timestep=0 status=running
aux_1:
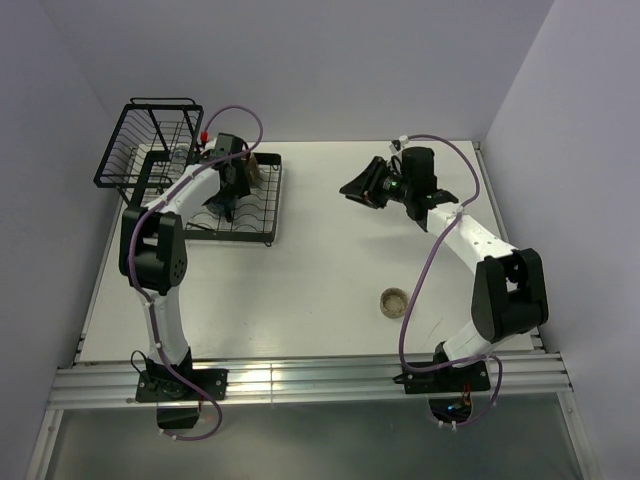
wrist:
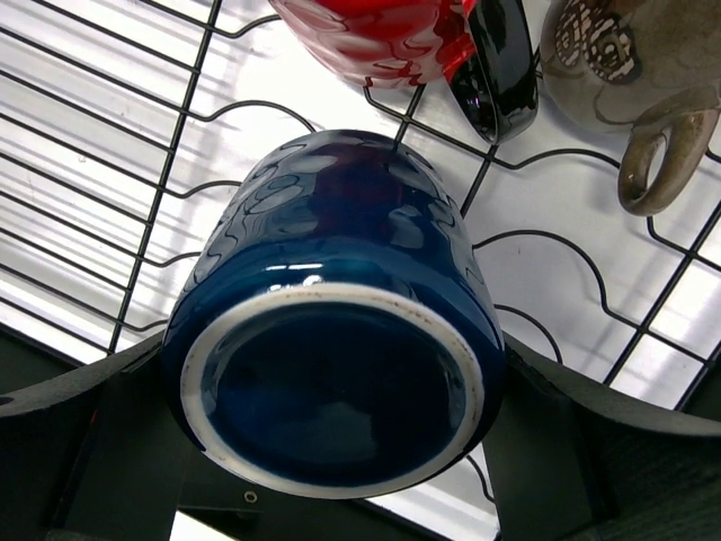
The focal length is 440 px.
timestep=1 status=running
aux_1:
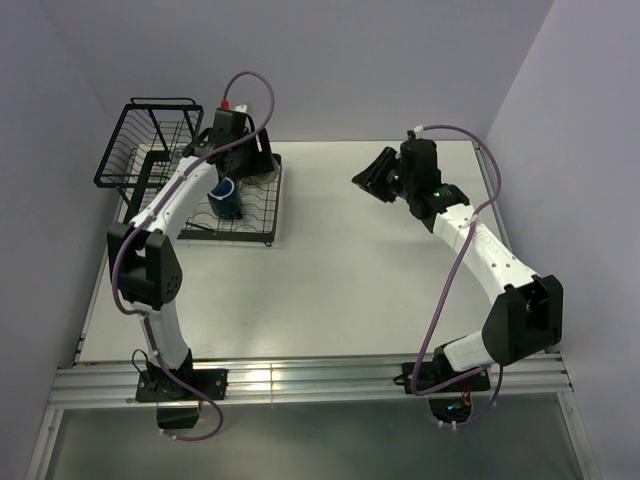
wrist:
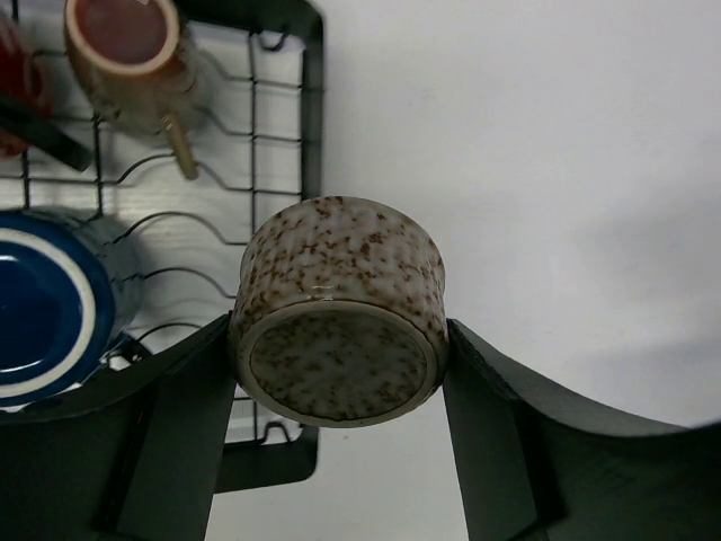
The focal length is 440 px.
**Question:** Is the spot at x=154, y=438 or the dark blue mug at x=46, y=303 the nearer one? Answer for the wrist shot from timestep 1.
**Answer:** The spot at x=154, y=438.

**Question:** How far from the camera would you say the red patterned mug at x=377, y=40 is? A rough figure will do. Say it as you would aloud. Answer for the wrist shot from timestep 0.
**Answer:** Twelve centimetres.

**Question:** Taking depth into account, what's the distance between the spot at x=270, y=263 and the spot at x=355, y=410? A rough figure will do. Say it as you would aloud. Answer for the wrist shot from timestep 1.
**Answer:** Five centimetres.

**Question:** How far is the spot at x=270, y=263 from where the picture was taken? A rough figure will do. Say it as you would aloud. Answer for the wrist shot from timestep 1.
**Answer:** Twelve centimetres.

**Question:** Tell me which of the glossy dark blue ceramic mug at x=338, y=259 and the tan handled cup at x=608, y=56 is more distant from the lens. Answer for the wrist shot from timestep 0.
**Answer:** The tan handled cup.

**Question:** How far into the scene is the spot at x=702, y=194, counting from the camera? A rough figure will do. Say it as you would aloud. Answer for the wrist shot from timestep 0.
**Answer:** Nineteen centimetres.

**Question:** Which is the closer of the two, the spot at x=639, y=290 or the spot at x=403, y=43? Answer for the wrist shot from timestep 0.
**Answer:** The spot at x=403, y=43.

